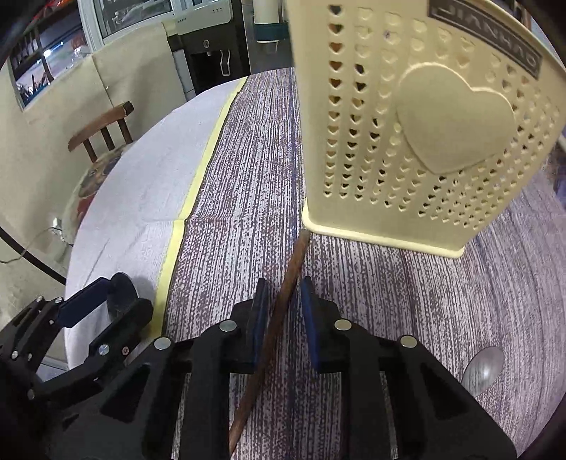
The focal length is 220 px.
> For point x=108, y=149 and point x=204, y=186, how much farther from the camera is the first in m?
0.318 metres
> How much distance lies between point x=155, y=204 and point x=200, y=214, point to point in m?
0.057 metres
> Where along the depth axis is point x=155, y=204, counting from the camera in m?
0.180 metres
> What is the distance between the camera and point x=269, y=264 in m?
0.140 metres
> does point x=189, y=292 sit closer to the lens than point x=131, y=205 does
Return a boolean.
true
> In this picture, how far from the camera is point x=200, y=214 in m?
0.166 metres
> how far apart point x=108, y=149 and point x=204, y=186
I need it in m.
0.635 metres
